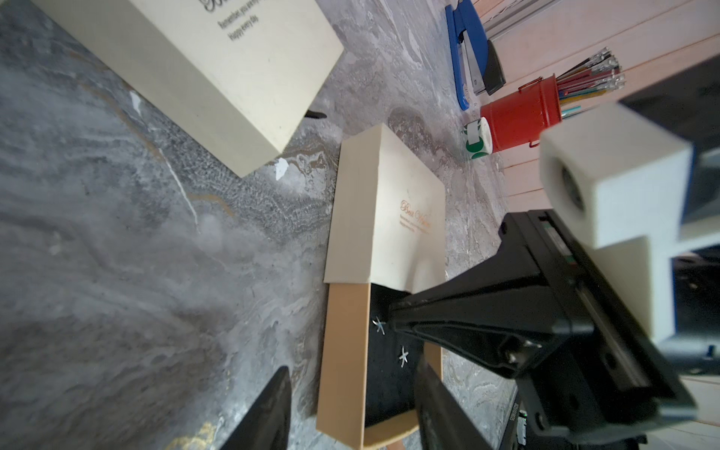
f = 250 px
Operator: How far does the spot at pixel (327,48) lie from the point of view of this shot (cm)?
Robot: 12.2
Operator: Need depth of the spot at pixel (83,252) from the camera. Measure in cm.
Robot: 7.9
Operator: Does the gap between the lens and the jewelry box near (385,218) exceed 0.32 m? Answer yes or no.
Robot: No.
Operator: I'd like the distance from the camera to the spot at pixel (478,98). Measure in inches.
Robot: 18.8
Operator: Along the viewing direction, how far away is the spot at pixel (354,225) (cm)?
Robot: 14.3
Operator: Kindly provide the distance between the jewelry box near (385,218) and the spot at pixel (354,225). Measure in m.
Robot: 0.018
